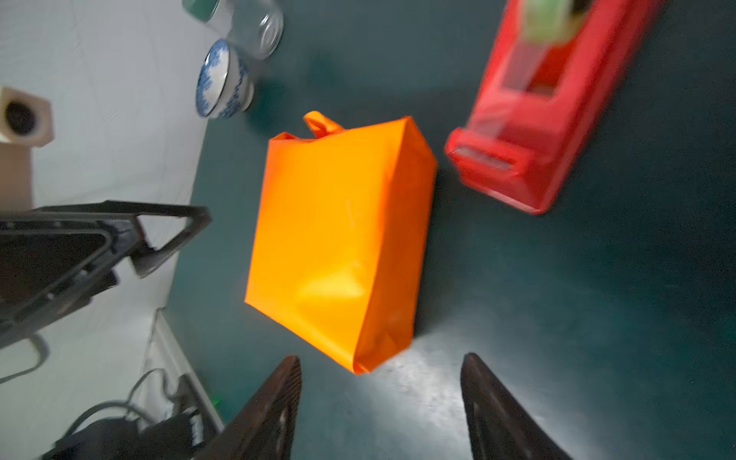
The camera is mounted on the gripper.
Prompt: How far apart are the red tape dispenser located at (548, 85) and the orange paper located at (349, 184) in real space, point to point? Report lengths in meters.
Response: 0.125 meters

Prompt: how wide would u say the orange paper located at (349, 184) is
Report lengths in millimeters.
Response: 145 millimeters

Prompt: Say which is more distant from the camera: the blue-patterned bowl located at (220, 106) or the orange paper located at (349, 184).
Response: The blue-patterned bowl

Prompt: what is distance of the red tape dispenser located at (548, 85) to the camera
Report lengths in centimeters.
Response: 13.7 centimeters

